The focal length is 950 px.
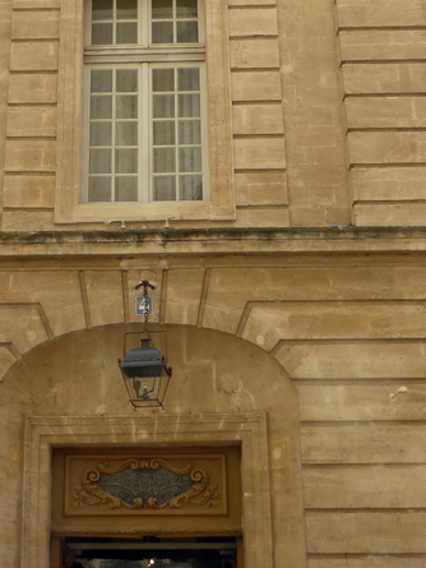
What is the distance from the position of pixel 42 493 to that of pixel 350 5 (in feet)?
19.0

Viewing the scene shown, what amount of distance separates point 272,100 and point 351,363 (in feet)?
9.40

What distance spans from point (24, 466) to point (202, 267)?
247cm

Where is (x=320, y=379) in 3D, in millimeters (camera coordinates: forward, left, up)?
(8548, -949, -853)

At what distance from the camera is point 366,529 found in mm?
8122

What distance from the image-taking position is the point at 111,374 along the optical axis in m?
9.00

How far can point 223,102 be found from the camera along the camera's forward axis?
979 cm

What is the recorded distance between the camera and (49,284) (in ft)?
28.6

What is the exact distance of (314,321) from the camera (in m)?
8.73

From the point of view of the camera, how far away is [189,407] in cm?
897

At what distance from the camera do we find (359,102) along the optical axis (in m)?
9.63

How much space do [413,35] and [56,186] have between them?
3.92 metres

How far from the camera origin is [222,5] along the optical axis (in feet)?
33.3

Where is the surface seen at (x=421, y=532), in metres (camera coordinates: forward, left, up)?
(8.13, -1.75, -2.10)

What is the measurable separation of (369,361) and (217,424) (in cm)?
150

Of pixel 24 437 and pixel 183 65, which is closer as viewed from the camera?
pixel 24 437

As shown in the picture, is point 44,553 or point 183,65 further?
point 183,65

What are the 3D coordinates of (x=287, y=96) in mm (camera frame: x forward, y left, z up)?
(9821, -744, 1896)

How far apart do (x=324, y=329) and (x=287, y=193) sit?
1.49 meters

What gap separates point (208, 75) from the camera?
996 centimetres
